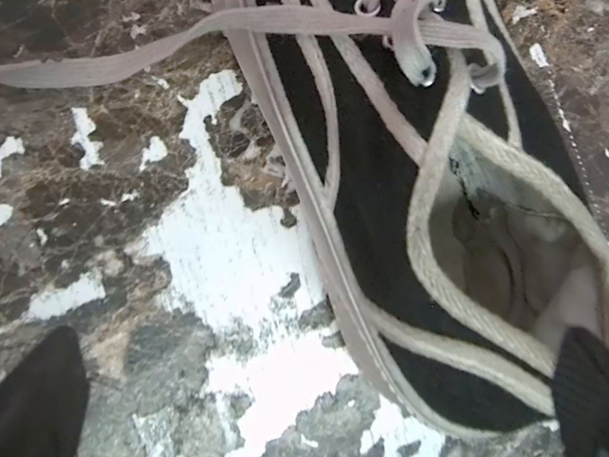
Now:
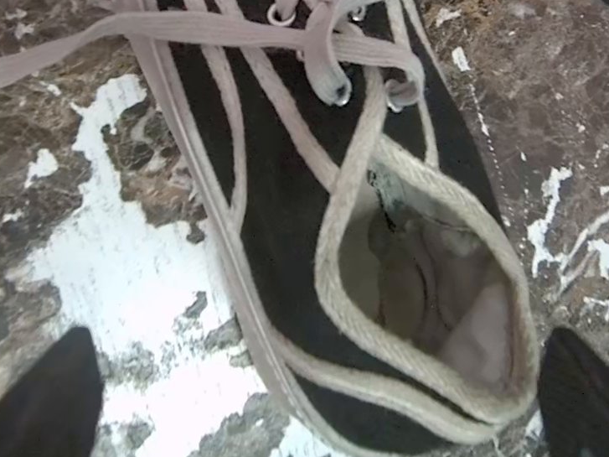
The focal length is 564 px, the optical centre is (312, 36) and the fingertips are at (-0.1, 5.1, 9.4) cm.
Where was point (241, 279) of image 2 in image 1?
[334, 254]
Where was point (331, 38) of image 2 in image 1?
[416, 23]
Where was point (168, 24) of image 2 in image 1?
[266, 18]
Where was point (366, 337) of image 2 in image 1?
[457, 306]
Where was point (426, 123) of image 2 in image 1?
[507, 104]
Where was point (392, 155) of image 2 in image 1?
[476, 134]
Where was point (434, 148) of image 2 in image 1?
[516, 128]
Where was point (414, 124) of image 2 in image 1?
[496, 105]
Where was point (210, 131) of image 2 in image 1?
[305, 114]
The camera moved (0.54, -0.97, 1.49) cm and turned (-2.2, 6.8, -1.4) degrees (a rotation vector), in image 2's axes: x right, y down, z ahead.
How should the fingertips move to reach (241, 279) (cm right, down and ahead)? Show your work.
Match in image 1: (334, 254)
Lens distortion: small
With the camera's turn undone = (334, 254) rotated by (2.2, -6.8, 1.4) degrees = (262, 230)
Disparity in y = 230 − 279 = -49 px
Pixels from centre = 230 − 36 = 194 px
Depth = (focal length × move down − pixels from centre × move ahead) ÷ disparity = (564 × (-0.97) − 194 × 1.49) ÷ (-49) = (-547.08 − 289.06) ÷ (-49) = -836.14 ÷ (-49) = 17.1 cm
Right of the camera ≈ -2.1 cm
Down from the camera ≈ 6.9 cm
Offset = (right, down, depth) − fingertips = (-2.1, 6.9, 17.1) − (-0.1, 5.1, 9.4) = (-2.0, 1.8, 7.7) cm
Would the fingertips close on that exact spot? no
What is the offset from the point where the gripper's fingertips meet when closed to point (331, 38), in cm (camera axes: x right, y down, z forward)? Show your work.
Match in image 1: (416, 23)
Lens distortion: small
With the camera's turn undone = (416, 23) rotated by (2.2, -6.8, 1.4) degrees = (349, 3)
Disparity in y = 3 − 38 = -35 px
Pixels from centre = 3 − 36 = -33 px
Depth = (focal length × move down − pixels from centre × move ahead) ÷ disparity = (564 × (-0.97) − (-33) × 1.49) ÷ (-35) = (-547.08 − (-49.17)) ÷ (-35) = -497.91 ÷ (-35) = 14.2 cm
Right of the camera = (x − centre x) × depth ÷ focal length = (331 − 312) × 14.2 ÷ 564 = 0.5 cm
Down from the camera = (y − centre y) × depth ÷ focal length = (38 − 36) × 14.2 ÷ 564 = 0.1 cm
Offset = (right, down, depth) − fingertips = (0.5, 0.1, 14.2) − (-0.1, 5.1, 9.4) = (0.6, -5.0, 4.8) cm
Would the fingertips close on that exact spot? no
